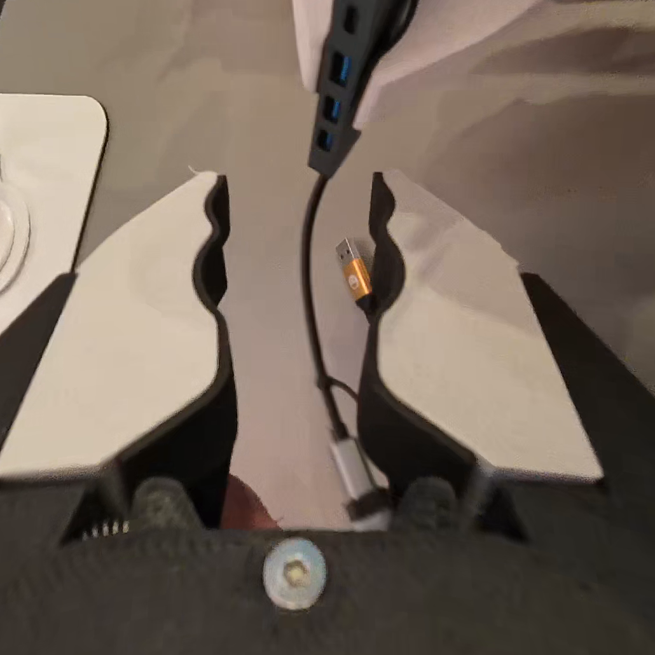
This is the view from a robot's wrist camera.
<question>Is distance camera to the surface at (339, 467) smaller than 4 in? Reply YES or NO.</question>
<answer>NO</answer>
<question>what is distance of the silver adapter at pixel (353, 472) to the camera
Measure in inches. Tell me briefly.</question>
<answer>10.3 in.</answer>
<question>For the log: distance between the orange USB-A plug at pixel (353, 274) and the surface at (489, 33)? Measure in inches. Tell me briefly.</question>
<answer>Roughly 6.1 in in a straight line.</answer>
<question>Distance from camera: which is greater, the orange USB-A plug at pixel (353, 274) or the surface at (86, 264)? Tell me briefly.</question>
<answer>the orange USB-A plug at pixel (353, 274)</answer>
<question>So how far away from us is the surface at (489, 33) in this picture? Measure in inches. Tell me briefly.</question>
<answer>Its depth is about 4.0 in.</answer>
<question>quick q: the surface at (188, 220) under 2.6 in from the cam? Reply YES or NO.</question>
<answer>NO</answer>
<question>Which of the surface at (46, 481) and the surface at (444, 220) is at the greater distance from the camera? Tell me briefly.</question>
<answer>It's the surface at (444, 220).</answer>
